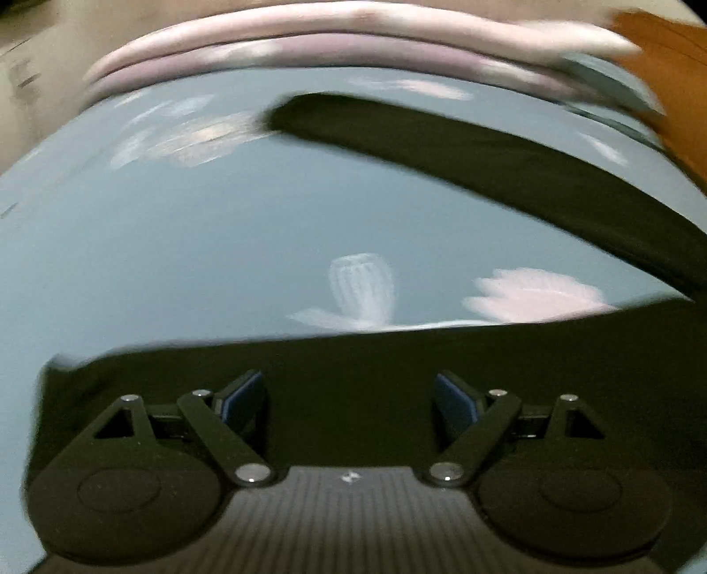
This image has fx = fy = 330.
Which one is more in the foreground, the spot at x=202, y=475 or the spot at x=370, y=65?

The spot at x=202, y=475 is closer to the camera.

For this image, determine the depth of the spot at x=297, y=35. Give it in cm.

71.0 centimeters.

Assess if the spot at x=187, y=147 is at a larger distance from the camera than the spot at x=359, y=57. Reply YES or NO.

NO

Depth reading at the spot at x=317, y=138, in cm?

Estimated at 37.1 centimeters.

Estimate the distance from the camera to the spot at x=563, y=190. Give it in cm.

It's roughly 32.9 centimeters from the lens.

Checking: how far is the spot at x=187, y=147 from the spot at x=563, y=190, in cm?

Approximately 48.7 centimeters.

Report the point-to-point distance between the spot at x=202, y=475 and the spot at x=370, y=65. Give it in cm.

Roughly 95.8 centimeters in a straight line.

